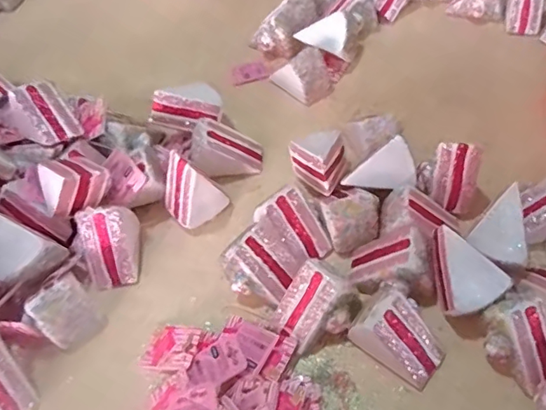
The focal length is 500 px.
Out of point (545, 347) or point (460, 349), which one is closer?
point (545, 347)

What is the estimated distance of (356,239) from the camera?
0.564 m

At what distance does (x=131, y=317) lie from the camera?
22.71 inches

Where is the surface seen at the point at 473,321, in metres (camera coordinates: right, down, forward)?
(0.211, 0.124, 0.504)

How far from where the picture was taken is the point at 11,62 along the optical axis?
3.142 feet

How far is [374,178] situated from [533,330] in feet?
0.796

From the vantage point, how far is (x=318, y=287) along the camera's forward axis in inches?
19.53

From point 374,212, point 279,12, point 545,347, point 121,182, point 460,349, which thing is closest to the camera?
point 545,347

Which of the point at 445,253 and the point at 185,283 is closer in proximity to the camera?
the point at 445,253

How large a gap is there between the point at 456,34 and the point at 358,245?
48.7 centimetres

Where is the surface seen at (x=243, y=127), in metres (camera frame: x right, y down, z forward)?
(-0.045, -0.124, 0.813)

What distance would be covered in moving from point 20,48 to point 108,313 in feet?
2.079

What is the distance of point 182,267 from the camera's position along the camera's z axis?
61.2 centimetres

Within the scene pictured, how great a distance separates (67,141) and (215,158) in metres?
0.185

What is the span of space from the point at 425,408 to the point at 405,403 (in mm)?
20

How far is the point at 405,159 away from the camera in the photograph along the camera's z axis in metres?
0.586

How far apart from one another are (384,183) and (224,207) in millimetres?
204

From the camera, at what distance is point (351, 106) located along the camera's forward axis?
29.18 inches

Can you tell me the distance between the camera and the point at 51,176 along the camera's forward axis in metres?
0.612

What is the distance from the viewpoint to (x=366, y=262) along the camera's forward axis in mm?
543

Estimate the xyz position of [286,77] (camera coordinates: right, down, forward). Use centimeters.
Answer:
(2.2, -18.2, 72.3)

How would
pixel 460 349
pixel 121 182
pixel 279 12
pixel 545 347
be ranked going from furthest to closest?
pixel 279 12 → pixel 121 182 → pixel 460 349 → pixel 545 347
